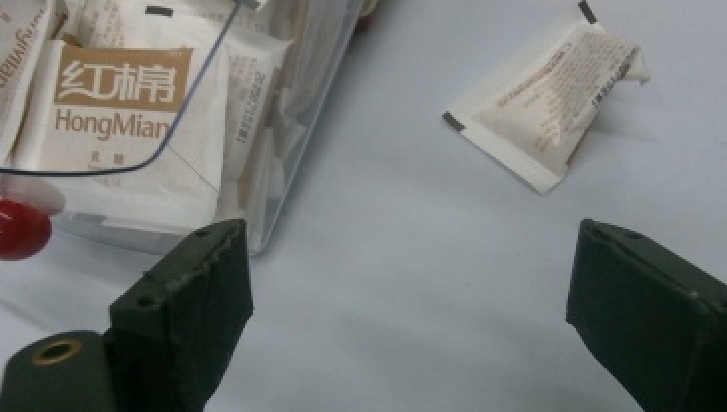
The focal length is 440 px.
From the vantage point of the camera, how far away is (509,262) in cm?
13.0

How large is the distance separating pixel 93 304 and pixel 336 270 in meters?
0.078

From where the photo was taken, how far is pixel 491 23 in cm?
19.3

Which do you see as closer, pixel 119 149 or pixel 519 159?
pixel 119 149

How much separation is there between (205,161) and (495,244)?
8.7 cm

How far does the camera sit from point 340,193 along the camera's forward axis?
0.150 m

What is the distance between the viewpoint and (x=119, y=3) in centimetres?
14.2

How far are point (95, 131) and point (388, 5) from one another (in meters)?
0.144

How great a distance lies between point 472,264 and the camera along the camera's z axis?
13.0cm

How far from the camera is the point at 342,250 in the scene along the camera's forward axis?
5.44 inches

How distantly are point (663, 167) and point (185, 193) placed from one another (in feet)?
0.488

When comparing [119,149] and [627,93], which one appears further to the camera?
[627,93]

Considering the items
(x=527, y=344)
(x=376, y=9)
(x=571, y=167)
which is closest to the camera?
(x=527, y=344)

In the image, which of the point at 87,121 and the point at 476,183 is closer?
the point at 87,121

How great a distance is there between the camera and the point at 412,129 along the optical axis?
0.535 ft

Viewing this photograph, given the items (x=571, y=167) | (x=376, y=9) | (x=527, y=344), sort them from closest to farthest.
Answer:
(x=527, y=344) → (x=571, y=167) → (x=376, y=9)

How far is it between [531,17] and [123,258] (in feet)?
0.624

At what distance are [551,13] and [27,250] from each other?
0.213 m

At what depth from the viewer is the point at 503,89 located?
6.37 inches

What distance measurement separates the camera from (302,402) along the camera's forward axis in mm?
114

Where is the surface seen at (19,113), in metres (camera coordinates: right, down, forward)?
(-0.101, -0.027, 0.129)

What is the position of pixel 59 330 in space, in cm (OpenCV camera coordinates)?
(-9.3, 3.8, 13.3)

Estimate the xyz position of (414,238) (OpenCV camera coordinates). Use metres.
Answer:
(0.016, 0.010, 0.138)
